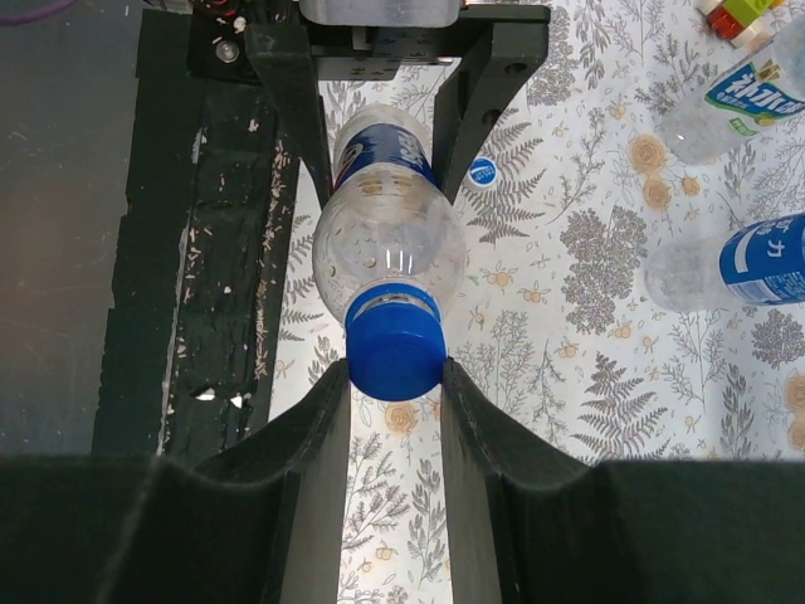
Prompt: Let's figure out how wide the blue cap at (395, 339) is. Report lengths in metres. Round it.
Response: Looks like 0.03 m.

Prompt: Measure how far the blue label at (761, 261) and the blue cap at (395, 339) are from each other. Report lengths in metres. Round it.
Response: It's about 0.33 m.

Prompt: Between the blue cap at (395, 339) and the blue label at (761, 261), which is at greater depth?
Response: The blue label lies farther out.

